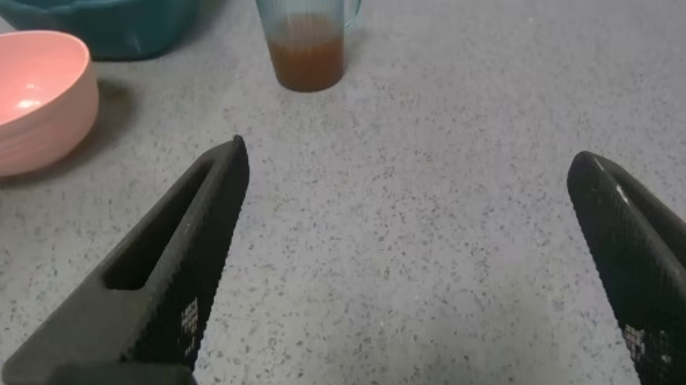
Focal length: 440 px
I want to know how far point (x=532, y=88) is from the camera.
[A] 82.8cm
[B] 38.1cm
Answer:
[B]
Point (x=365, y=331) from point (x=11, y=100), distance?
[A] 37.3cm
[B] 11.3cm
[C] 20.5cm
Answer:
[A]
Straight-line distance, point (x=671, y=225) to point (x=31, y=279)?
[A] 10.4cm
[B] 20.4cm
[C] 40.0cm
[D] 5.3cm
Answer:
[C]
